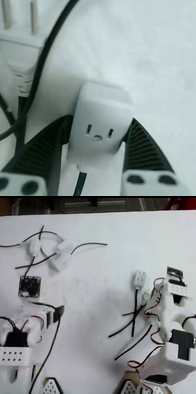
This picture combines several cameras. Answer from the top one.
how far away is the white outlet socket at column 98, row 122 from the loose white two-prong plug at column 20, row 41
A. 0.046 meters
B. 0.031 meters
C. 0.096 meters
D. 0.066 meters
D.
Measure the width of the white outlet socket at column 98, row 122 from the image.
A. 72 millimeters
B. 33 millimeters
B.
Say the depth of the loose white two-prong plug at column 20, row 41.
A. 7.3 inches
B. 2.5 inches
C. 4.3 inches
C.
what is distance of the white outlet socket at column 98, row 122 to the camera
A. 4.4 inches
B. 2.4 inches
A.
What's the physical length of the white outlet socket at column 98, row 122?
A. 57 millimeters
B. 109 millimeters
A.
